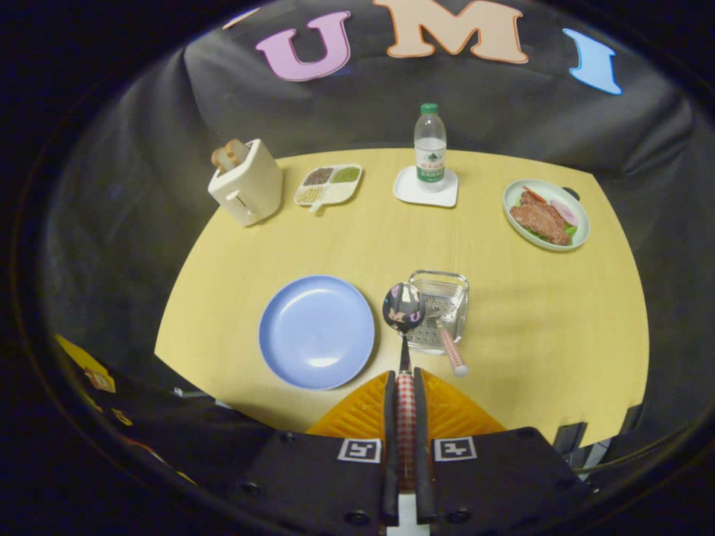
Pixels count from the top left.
Q: I'd like the distance from the camera to the spot at pixel (570, 166). No need to be exact. Say it as you would aloud.
A: forty-four centimetres
Q: What's the distance to the spot at pixel (268, 232) from the camera position? No need to be exact. Say it as you would aloud.
A: fifty-four centimetres
Q: Farther one, the spot at pixel (465, 153) or the spot at pixel (383, 226)?
A: the spot at pixel (465, 153)
Q: depth check: the spot at pixel (524, 365) beyond the spot at pixel (312, 110)?
A: no
Q: Is the spot at pixel (515, 219) less than 20 centimetres from the camera?
A: no
